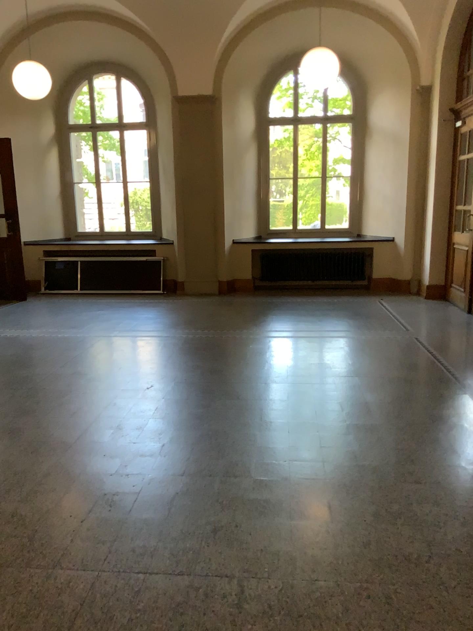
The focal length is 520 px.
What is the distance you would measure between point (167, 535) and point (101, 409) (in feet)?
5.54

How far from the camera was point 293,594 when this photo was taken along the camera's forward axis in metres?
2.04

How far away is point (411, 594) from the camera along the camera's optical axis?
79.6 inches

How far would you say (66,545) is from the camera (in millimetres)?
2352

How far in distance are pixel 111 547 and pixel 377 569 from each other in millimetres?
1153

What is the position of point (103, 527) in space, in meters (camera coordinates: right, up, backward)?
(-0.63, -1.04, -2.47)

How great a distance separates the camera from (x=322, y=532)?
2.41m

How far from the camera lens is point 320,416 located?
373cm

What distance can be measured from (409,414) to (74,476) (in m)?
2.29

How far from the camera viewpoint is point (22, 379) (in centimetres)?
463

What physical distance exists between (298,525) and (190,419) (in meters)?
1.43

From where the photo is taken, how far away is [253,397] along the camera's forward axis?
4.16 metres

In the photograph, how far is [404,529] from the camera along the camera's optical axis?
7.88 feet

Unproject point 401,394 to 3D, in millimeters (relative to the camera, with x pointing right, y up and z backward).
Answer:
(1304, -673, -4102)

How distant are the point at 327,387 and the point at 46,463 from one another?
7.40 ft

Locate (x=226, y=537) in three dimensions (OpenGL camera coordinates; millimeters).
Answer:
(-40, -1046, -2391)

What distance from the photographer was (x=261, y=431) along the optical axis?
351 centimetres
